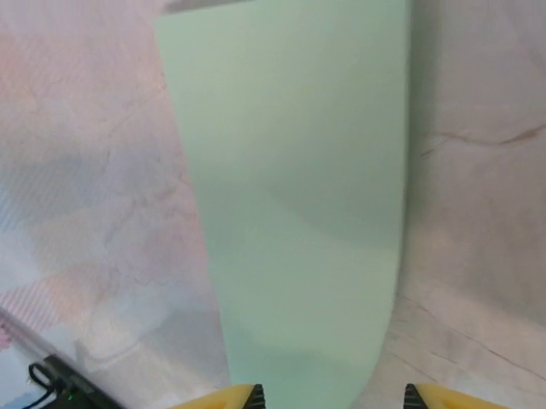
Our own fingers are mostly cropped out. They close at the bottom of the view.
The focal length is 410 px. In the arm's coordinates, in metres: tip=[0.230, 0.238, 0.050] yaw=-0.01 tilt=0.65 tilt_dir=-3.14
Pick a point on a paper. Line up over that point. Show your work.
Paper: at (287, 88)
Spot straight below the gripper: (421, 312)
Gap right in the image ≈ -0.049 m
Gap up in the image ≈ 0.063 m
Image right, in the arm's axes = (cos(yaw), sin(yaw)) = (cos(-0.01), sin(-0.01)) = (1.000, -0.010)
Image up, in the arm's axes = (-sin(yaw), cos(yaw)) = (0.010, 1.000)
Move = gap right × image right + gap up × image up = -0.049 × (1.000, -0.010) + 0.063 × (0.010, 1.000) = (-0.048, 0.063) m
Goal = tip + move = (0.230, 0.238) + (-0.048, 0.063) = (0.182, 0.301) m
Distance to move = √((-0.048)² + 0.063²) = 0.079 m
Lined up before the move (within 0.02 m)? 0.079 ≥ 0.02, so no
